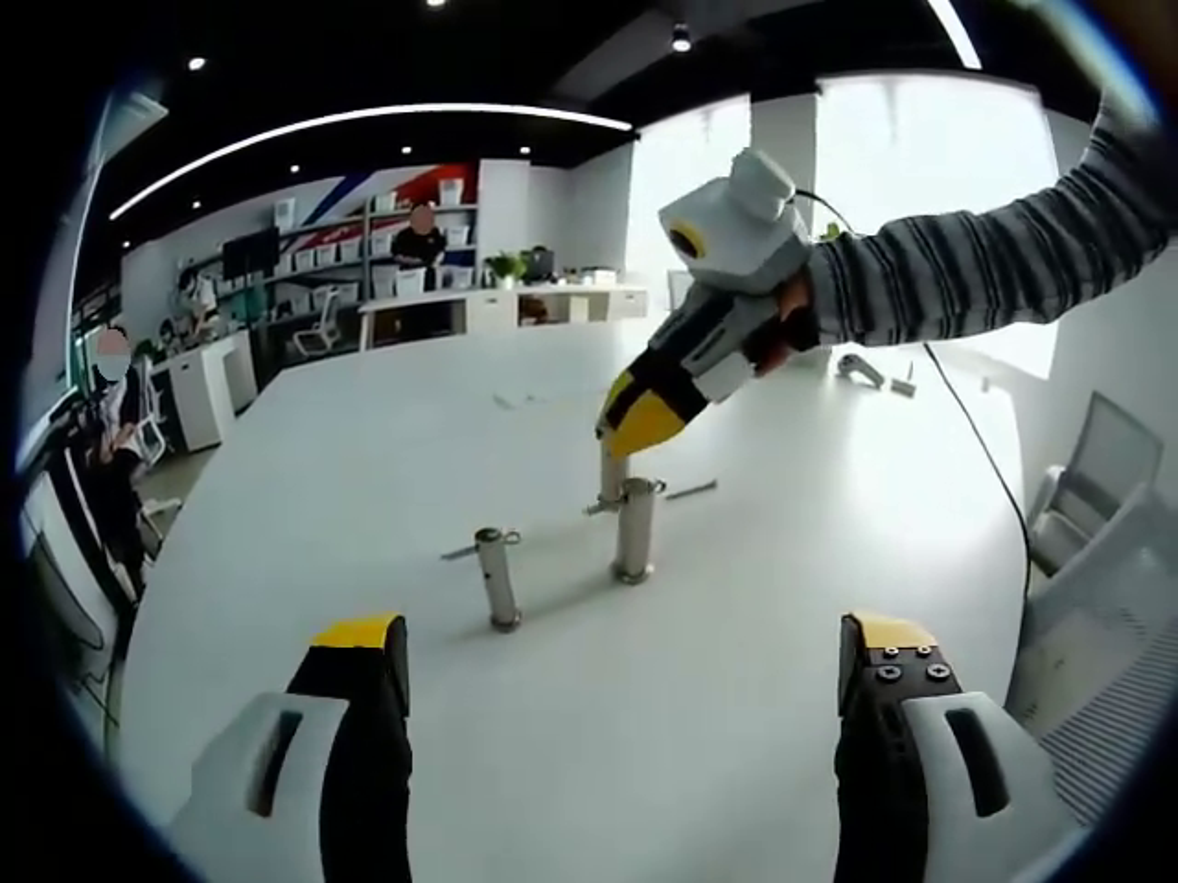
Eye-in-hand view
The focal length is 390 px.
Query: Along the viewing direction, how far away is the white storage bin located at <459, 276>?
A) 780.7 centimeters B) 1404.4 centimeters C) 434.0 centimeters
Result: C
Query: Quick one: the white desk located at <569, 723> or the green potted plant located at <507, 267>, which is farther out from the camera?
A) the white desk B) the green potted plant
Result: B
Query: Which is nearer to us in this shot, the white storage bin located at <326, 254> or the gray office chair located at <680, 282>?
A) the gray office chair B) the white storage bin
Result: A
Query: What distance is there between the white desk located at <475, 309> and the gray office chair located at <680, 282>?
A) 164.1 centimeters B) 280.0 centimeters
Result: A
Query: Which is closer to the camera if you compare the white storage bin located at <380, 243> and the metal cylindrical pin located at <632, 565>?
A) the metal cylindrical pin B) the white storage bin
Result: A
